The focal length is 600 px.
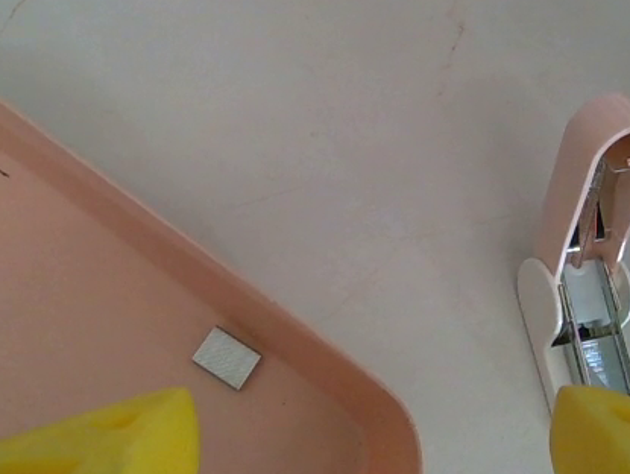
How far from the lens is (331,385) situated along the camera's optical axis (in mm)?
173

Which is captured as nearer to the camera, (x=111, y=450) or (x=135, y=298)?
(x=111, y=450)

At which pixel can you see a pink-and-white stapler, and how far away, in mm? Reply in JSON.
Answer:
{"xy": [592, 287], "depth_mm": 177}

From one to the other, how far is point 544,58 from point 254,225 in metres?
0.131

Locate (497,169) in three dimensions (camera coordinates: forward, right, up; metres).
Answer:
(0.210, 0.066, 0.024)

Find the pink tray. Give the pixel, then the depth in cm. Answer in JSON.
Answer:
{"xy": [334, 363], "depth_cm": 15.4}

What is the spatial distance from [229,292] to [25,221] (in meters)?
0.078

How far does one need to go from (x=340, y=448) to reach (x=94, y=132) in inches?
5.15

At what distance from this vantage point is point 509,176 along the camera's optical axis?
210 mm

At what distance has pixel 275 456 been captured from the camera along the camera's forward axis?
0.587ft

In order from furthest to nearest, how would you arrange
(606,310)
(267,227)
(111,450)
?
(267,227)
(606,310)
(111,450)

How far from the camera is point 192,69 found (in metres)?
0.216

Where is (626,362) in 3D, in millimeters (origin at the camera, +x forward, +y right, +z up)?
(175, 94, -38)

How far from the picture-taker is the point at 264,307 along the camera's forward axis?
0.154 metres

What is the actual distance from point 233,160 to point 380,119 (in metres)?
0.055

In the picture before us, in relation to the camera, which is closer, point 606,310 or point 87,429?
point 87,429

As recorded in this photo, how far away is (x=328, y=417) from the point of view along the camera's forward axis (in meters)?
0.182

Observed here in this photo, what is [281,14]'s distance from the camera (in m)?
0.225

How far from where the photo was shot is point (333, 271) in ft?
0.648
